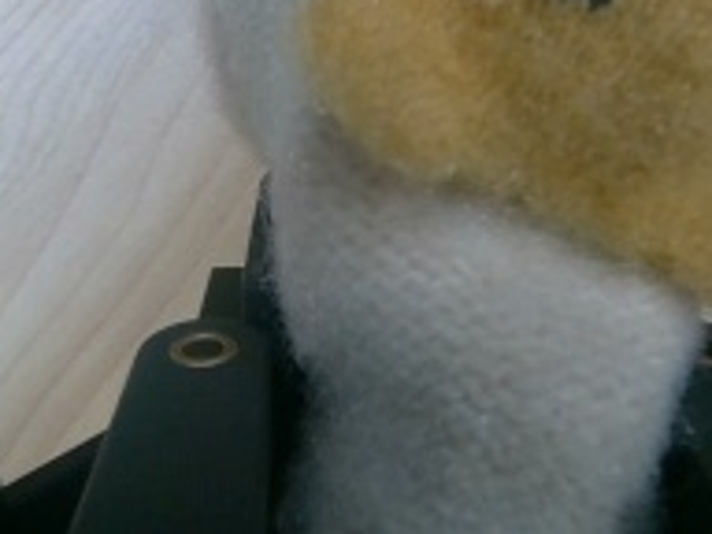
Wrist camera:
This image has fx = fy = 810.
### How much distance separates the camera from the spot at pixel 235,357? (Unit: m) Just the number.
0.077

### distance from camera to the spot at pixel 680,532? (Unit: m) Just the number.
0.070

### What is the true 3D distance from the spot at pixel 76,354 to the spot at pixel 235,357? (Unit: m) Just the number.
0.152

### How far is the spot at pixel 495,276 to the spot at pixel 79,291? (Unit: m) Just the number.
0.175

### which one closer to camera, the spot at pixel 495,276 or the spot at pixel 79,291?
spot at pixel 495,276

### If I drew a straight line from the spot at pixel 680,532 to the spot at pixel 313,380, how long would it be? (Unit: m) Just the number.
0.035

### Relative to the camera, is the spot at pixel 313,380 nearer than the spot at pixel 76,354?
yes

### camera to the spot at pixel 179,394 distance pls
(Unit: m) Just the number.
0.072

